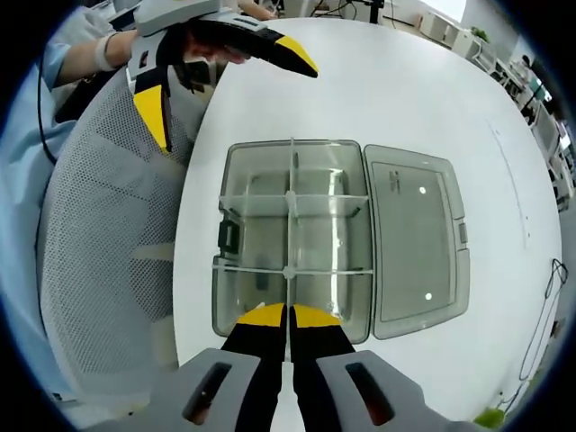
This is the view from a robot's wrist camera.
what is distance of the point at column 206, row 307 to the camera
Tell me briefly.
About 0.170 m from the camera.
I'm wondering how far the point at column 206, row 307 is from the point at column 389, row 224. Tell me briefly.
Approximately 0.192 m.
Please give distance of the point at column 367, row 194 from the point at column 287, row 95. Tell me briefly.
Straight line: 0.192 m.
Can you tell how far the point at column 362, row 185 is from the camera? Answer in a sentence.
It's 0.151 m away.
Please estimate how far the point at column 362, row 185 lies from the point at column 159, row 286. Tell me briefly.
Looks like 0.272 m.
